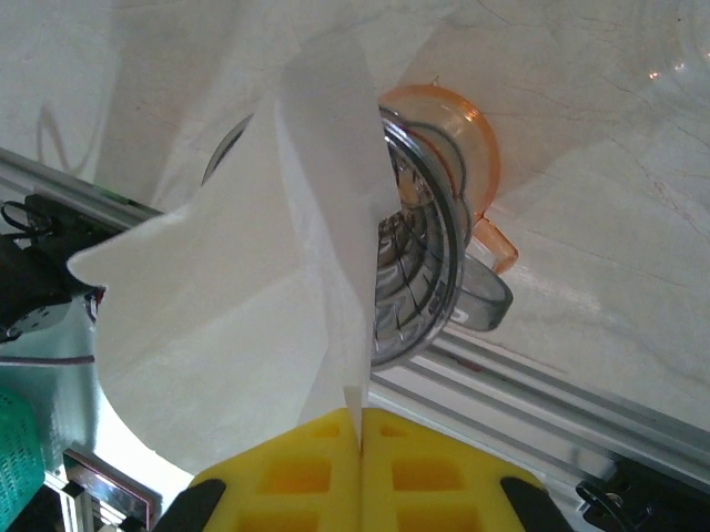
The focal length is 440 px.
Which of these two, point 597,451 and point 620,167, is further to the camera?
point 597,451

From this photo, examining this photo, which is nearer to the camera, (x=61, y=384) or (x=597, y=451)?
(x=597, y=451)

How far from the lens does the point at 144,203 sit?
409mm

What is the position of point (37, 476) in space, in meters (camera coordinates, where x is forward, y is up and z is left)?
(0.695, -0.336, 0.503)

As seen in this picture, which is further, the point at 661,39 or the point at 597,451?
the point at 597,451

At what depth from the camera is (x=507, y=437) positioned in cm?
36.0

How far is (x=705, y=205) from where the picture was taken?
0.246 metres

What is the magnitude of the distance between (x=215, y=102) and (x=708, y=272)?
35.4 centimetres

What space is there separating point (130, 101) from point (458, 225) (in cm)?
34.0

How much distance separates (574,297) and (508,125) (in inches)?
4.87

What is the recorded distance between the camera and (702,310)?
26.8 centimetres

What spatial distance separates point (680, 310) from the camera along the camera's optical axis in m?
0.272

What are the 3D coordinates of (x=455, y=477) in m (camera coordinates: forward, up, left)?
(0.067, -0.033, -0.016)

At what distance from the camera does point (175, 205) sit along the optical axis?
1.296 feet

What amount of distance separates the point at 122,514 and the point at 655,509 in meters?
0.698

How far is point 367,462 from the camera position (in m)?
0.067

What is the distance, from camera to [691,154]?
23.9 cm
